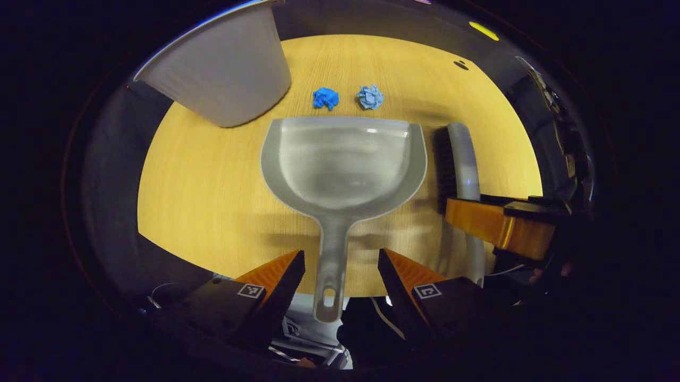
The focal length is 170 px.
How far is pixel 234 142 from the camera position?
22.5cm

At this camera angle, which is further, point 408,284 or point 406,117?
point 406,117

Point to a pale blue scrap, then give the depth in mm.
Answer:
(370,97), 200 mm

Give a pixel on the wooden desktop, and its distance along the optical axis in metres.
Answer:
(212, 175), 0.221 metres

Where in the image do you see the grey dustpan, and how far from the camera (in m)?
(342, 159), 0.209 m

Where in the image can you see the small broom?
[462, 164]

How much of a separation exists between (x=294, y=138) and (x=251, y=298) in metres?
0.208

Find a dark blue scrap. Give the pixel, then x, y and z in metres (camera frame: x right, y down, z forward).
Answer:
(325, 98), at (-0.020, -0.155, 0.209)

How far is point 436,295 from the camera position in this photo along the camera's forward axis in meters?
0.063

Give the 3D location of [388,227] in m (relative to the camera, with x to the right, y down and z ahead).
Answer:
(0.061, 0.050, 0.206)

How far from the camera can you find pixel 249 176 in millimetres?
218

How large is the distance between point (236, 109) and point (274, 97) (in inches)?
2.50

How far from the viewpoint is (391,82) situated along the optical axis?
0.740 feet

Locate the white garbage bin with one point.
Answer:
(223, 74)

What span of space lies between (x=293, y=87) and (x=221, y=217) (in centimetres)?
27.2

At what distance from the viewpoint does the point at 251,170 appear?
0.718 feet

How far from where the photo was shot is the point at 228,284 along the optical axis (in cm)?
7.1

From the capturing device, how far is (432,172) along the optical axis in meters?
0.210

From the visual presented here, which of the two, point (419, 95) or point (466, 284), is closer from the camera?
point (466, 284)

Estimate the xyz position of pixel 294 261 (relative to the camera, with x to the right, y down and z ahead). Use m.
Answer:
(-0.037, 0.062, 0.124)

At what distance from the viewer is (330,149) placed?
8.26 inches

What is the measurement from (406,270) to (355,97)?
26.3 cm

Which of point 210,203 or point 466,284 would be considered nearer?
point 466,284
